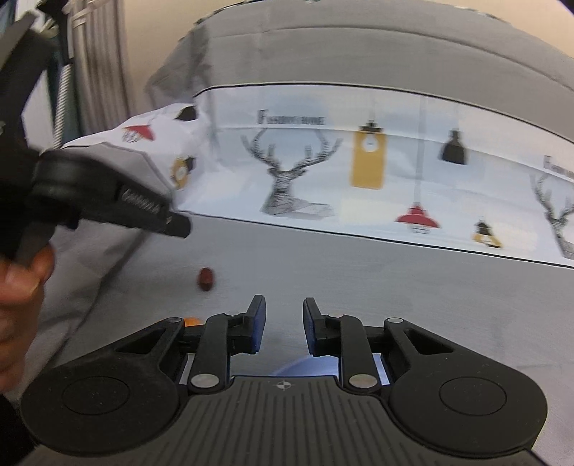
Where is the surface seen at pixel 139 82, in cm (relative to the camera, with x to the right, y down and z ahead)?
(-52.3, -56.9, 75.0)

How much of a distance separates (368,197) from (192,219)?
1.058ft

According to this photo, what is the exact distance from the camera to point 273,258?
1.237 feet

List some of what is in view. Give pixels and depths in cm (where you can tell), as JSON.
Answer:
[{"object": "orange fruit", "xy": [191, 321]}, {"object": "pale blue plate", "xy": [305, 364], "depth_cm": 21.5}]

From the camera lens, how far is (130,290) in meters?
0.33

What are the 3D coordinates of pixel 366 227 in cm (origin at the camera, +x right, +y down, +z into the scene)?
(13.5, -2.0, 42.6)

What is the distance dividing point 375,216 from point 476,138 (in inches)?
10.50

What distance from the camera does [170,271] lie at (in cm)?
35.9

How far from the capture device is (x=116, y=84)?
706 mm

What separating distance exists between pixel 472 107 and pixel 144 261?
25.31 inches

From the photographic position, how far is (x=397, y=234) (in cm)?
40.7

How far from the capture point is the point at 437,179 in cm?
43.8

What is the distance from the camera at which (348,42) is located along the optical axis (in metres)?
0.40

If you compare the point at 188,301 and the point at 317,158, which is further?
the point at 317,158

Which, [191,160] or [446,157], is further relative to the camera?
[191,160]

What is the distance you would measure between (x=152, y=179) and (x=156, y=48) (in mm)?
648

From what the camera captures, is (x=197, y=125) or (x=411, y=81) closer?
(x=411, y=81)

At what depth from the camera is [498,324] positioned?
0.24 m
